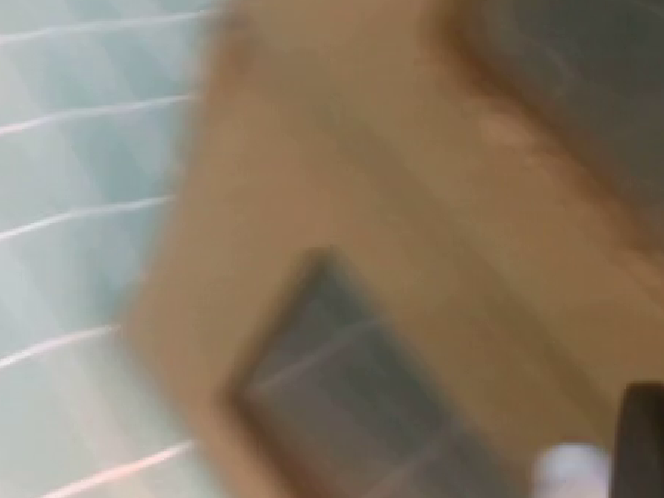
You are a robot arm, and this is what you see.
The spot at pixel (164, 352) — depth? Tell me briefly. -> Looking through the camera, the spot at pixel (164, 352) is about 0.282 meters away.
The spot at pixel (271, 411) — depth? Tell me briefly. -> Looking through the camera, the spot at pixel (271, 411) is about 0.254 meters away.
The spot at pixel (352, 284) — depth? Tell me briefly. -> Looking through the camera, the spot at pixel (352, 284) is about 0.210 meters away.
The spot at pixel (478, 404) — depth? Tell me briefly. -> Looking through the camera, the spot at pixel (478, 404) is about 0.192 meters away.
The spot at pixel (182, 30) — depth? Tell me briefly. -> Looking through the camera, the spot at pixel (182, 30) is about 0.435 meters away.
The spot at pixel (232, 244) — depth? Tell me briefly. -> Looking through the camera, the spot at pixel (232, 244) is about 0.239 meters away.
